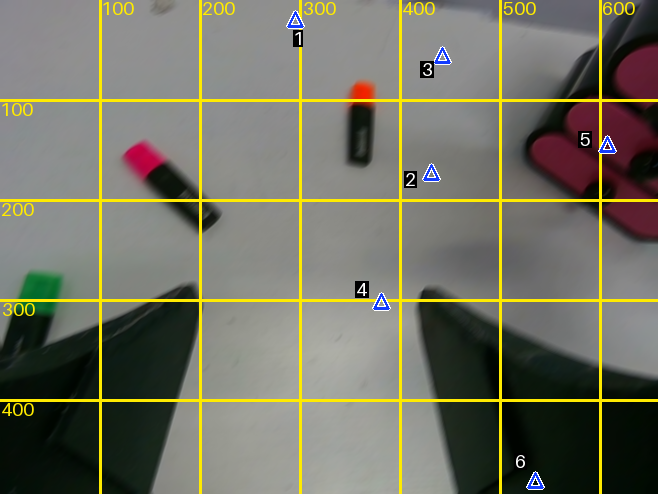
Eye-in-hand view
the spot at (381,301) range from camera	15 inches
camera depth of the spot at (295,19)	20 inches
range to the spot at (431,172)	18 inches
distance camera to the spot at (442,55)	21 inches
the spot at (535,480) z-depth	3 inches
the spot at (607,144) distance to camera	16 inches
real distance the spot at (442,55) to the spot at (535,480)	23 inches
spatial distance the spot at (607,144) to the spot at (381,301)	11 inches
